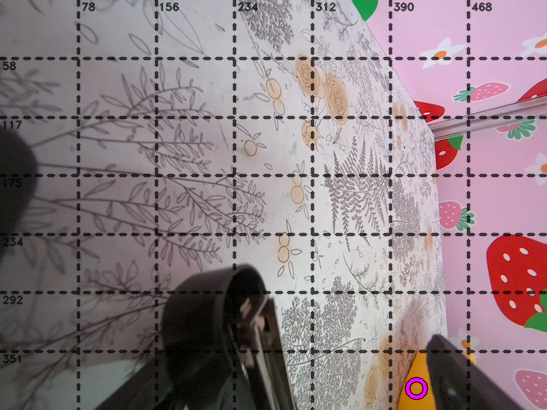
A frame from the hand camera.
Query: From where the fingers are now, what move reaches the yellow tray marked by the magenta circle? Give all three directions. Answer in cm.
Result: 11.7 centimeters right, 20.5 centimeters down, 9.8 centimeters forward
